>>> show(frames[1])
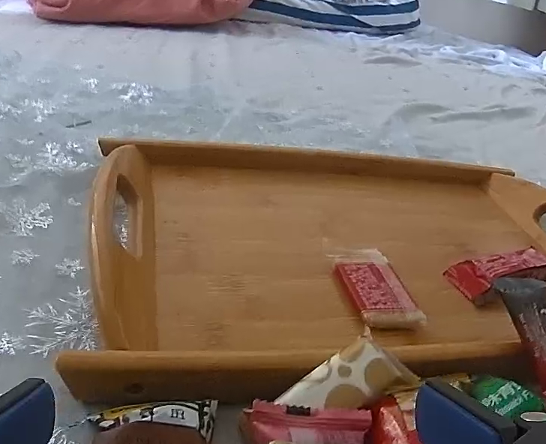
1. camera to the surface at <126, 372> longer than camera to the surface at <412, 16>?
No.
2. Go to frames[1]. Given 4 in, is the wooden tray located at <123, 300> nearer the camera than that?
No.
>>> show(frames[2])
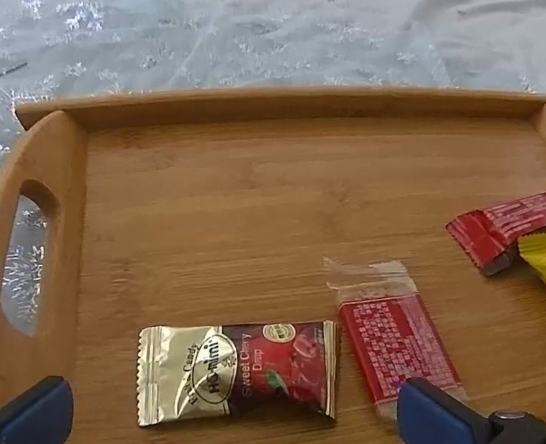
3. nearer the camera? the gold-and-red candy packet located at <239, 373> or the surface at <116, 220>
The gold-and-red candy packet located at <239, 373>.
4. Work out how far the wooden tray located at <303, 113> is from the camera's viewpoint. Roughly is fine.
Approx. 13 in.
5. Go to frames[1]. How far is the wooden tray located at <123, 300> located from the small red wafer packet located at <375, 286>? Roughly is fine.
Approx. 5 in.
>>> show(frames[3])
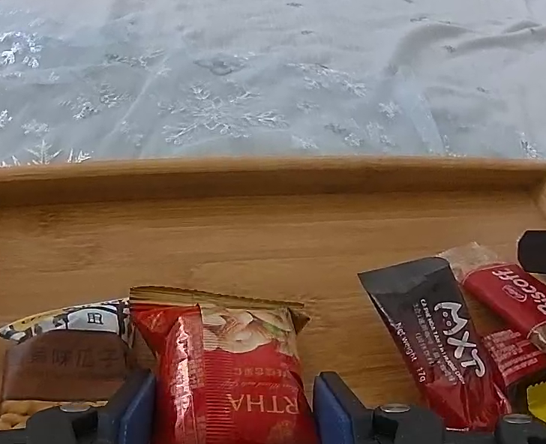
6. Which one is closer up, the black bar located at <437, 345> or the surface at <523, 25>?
The black bar located at <437, 345>.
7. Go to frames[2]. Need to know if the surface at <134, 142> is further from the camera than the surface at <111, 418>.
Yes.
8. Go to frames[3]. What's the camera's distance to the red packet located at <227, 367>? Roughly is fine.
Approx. 6 in.
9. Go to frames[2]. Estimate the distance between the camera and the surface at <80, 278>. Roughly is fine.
Approx. 9 in.
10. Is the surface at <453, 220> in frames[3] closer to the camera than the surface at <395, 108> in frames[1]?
Yes.
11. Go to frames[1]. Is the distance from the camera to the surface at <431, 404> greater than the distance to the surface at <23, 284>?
No.
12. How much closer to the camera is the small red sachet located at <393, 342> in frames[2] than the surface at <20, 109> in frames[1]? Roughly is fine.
12 in.
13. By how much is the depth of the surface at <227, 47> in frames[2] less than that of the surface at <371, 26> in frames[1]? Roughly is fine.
36 in.
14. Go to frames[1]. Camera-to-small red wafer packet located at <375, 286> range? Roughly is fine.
Approx. 12 in.
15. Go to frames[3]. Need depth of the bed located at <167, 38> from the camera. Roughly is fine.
Approx. 17 in.
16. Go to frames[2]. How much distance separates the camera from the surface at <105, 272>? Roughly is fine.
Approx. 9 in.
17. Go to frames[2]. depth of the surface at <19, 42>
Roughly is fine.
Approx. 16 in.
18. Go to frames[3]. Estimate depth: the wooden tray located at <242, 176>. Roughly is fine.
Approx. 10 in.
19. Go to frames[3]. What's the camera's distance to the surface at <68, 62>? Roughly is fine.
Approx. 14 in.
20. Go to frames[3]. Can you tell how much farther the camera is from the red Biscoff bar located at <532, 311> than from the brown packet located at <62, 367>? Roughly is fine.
Approx. 2 in.
